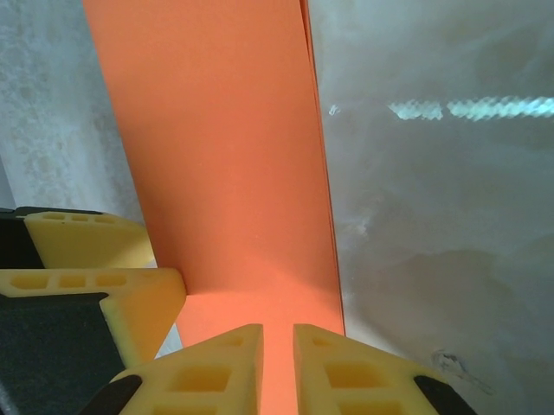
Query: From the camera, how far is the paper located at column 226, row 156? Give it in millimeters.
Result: The paper located at column 226, row 156 has a depth from the camera of 112 mm.
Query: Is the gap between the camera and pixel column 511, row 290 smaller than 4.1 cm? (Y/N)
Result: N
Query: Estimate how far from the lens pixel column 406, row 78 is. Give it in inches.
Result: Seen from the camera, pixel column 406, row 78 lies at a depth of 2.8 in.
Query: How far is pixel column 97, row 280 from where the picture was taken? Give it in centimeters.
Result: Along the camera's viewing axis, pixel column 97, row 280 is 11.0 cm out.
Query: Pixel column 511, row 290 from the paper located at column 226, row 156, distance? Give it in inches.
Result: As the crow flies, pixel column 511, row 290 to the paper located at column 226, row 156 is 3.3 in.
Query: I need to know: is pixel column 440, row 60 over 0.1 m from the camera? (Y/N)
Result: N
